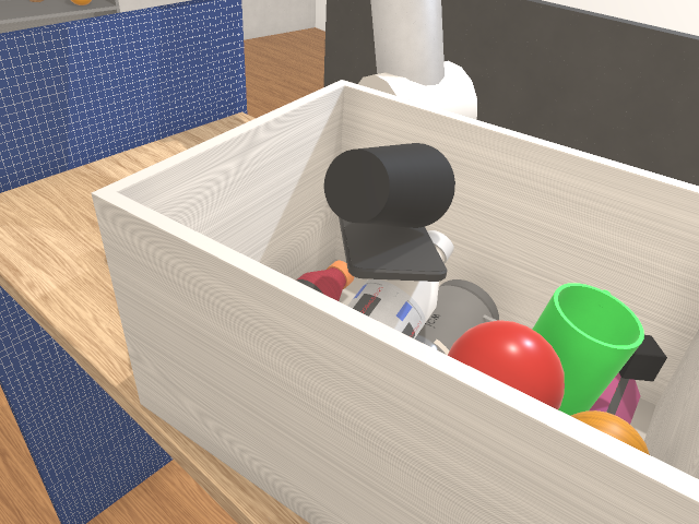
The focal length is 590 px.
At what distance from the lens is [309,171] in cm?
60.4

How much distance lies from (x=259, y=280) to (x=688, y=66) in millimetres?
716

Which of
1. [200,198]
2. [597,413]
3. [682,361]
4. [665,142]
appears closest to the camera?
[597,413]

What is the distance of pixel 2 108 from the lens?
2.506ft

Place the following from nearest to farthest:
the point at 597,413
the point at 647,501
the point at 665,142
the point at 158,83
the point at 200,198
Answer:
the point at 647,501
the point at 597,413
the point at 200,198
the point at 665,142
the point at 158,83

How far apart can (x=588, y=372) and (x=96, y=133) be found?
2.502 ft

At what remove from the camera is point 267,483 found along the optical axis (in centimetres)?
46.5

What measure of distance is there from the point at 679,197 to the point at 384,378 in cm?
30.4

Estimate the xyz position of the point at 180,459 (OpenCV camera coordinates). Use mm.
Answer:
(-146, 170, 511)

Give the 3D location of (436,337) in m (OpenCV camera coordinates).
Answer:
(0.075, 0.066, 0.514)

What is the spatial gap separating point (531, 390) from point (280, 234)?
1.041 feet

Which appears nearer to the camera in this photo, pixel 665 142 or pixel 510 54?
pixel 665 142

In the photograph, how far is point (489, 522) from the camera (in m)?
0.327

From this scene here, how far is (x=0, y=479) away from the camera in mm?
1312

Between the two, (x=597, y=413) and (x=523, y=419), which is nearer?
(x=523, y=419)

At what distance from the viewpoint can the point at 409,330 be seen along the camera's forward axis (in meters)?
0.463

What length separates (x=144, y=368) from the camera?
495 millimetres

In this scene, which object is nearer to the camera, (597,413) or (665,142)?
(597,413)

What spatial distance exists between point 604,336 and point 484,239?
171mm

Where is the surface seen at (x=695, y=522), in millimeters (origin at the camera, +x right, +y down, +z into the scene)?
(144, 109, 248)

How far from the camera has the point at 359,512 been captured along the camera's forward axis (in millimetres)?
404

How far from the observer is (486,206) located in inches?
22.46

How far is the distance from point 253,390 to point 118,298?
0.455 ft
